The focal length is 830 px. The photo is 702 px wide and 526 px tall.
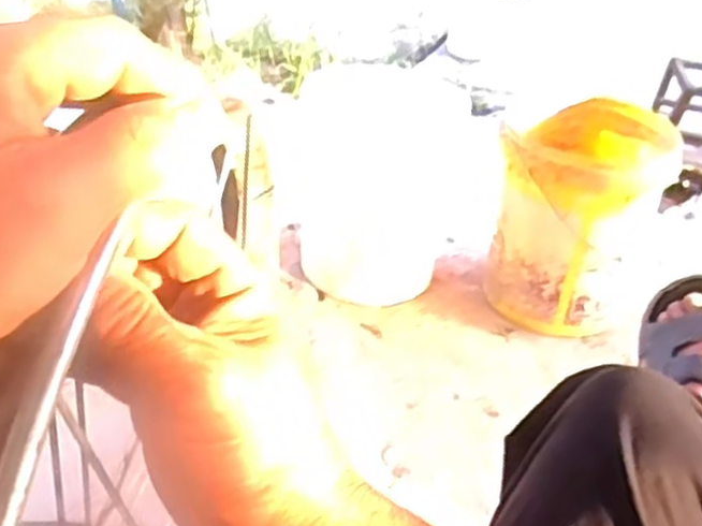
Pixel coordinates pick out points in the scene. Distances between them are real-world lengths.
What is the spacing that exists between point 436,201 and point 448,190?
0.192ft

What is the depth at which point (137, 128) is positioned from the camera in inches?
8.92

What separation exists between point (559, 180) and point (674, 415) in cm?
92.8

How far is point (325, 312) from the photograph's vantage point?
154.6 cm

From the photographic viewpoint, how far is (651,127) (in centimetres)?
151.3

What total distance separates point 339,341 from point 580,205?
48.5cm

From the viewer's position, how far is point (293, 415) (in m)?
0.28

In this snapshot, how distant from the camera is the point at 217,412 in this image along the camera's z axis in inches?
10.36

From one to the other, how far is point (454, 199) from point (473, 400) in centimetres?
67.1

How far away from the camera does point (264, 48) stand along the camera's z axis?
2635 mm

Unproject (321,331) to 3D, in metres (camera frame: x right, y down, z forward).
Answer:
(-0.054, 0.124, 1.520)

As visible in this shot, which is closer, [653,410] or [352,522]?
[352,522]

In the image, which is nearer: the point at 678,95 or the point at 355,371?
the point at 355,371

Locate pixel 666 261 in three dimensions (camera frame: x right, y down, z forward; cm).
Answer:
(72.1, -0.4, 190.3)

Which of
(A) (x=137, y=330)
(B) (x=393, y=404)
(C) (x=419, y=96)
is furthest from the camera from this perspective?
(C) (x=419, y=96)

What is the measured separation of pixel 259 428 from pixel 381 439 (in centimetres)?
108.7

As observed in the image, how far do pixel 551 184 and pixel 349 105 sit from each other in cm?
112.6

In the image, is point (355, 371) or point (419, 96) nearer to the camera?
point (355, 371)

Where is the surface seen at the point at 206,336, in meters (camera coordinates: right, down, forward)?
(-0.047, 0.024, 0.273)

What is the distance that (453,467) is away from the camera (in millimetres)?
1248

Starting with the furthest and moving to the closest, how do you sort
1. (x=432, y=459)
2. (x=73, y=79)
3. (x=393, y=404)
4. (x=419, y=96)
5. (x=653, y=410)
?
(x=419, y=96) → (x=393, y=404) → (x=432, y=459) → (x=653, y=410) → (x=73, y=79)

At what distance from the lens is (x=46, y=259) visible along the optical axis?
208mm

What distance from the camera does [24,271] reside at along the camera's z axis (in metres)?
0.20
